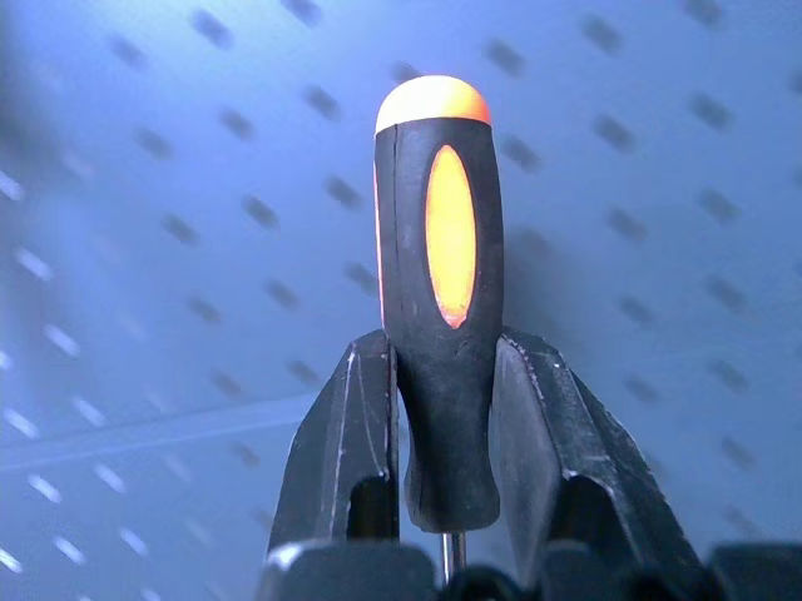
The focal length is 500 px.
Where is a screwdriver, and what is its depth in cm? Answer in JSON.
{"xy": [435, 169], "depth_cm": 8.9}
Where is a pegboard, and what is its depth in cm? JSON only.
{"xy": [188, 244], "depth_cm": 17.4}
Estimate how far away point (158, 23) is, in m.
0.16
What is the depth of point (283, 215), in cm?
16.9
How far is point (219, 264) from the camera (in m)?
0.17
